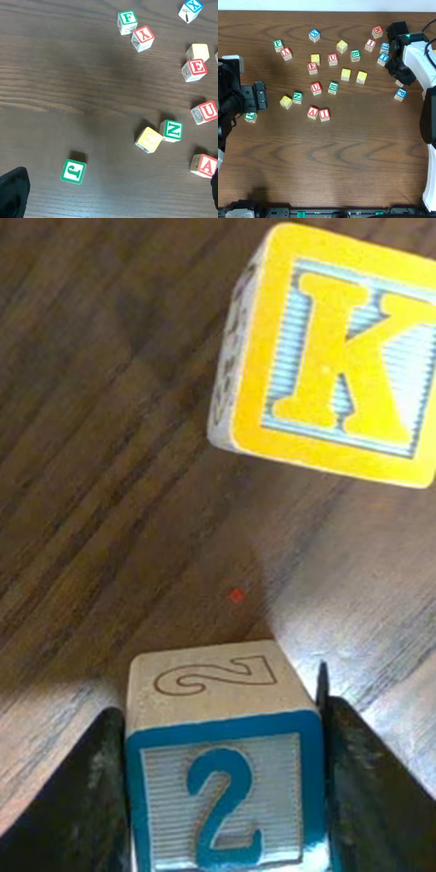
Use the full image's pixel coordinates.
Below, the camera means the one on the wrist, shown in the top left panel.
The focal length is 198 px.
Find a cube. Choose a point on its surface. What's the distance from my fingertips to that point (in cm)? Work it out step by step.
Where the fingertips would meet: at (117, 179), depth ≈ 9.5 cm
Cube: at (204, 165), depth ≈ 30.4 cm
Ahead = object depth − fingertip depth = 30.4 − 9.5 = 20.9 cm
Right of the fingertips ≈ 13.4 cm
Down from the fingertips ≈ 5.2 cm
Distance = √(ahead² + right² + down²) = √(20.9² + 13.4² + 5.2²) = 25.4 cm
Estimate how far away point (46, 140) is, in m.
0.321
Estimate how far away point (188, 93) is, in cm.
36.8
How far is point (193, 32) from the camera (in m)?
0.407
